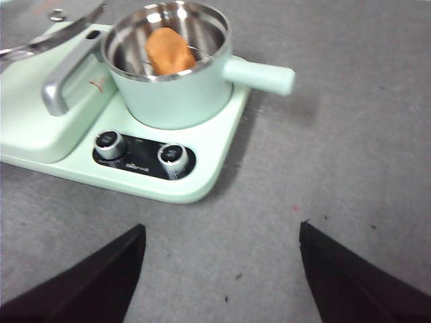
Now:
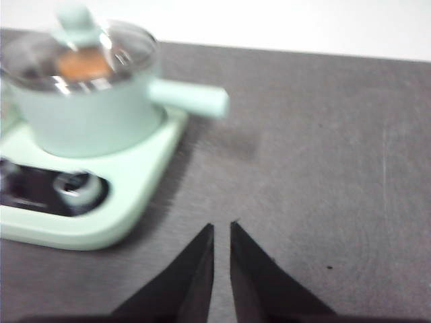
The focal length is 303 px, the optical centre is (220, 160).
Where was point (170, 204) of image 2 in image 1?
[239, 166]
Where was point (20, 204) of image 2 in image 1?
[129, 168]
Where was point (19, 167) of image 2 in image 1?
[122, 137]
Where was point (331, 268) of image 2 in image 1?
[375, 228]
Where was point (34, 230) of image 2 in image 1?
[145, 189]
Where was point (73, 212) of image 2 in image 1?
[171, 177]
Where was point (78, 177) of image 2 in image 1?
[172, 150]
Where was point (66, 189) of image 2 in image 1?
[166, 160]
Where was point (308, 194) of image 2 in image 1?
[362, 160]
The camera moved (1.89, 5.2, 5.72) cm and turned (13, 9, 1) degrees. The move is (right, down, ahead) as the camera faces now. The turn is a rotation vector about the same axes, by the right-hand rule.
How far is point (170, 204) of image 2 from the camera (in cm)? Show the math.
Same point in image 1: (239, 166)
Lens distortion: small
With the camera's turn undone = (239, 166) rotated by (-13, -9, -1) degrees = (192, 237)
Shift in y = 237 - 204 = 33 px
Pixels from centre = 237 - 160 = 77 px
Depth = (focal length · move down - pixels from centre · move ahead) / shift = (303 · 5.2 - 77 · 5.72) / 33 = (1575.6 - 440.44) / 33 = 1135.16 / 33 = 34.4 cm
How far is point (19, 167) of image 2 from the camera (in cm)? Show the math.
Same point in image 1: (122, 137)
Lens distortion: small
With the camera's turn undone = (122, 137) rotated by (-13, -9, -1) degrees = (65, 209)
Shift in x = 65 - 19 = 46 px
Pixels from centre = 65 - 220 = -155 px
Depth = (focal length · move right - pixels from centre · move ahead) / shift = (303 · 1.89 - (-155) · 5.72) / 46 = (572.67 - (-886.6)) / 46 = 1459.27 / 46 = 31.7 cm
